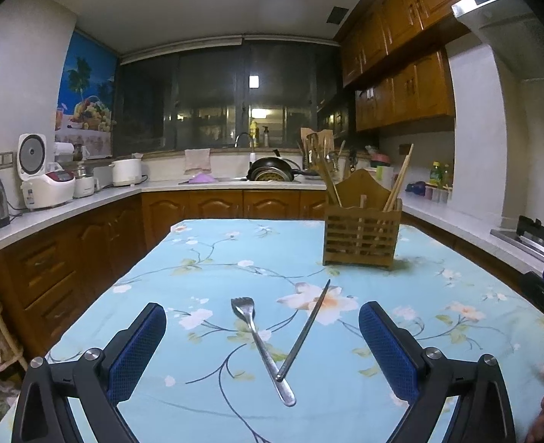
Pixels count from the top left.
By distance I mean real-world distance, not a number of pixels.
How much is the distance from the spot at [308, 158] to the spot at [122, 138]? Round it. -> ~1.8m.
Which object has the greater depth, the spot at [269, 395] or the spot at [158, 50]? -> The spot at [158, 50].
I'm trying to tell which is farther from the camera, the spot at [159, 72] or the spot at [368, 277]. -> The spot at [159, 72].
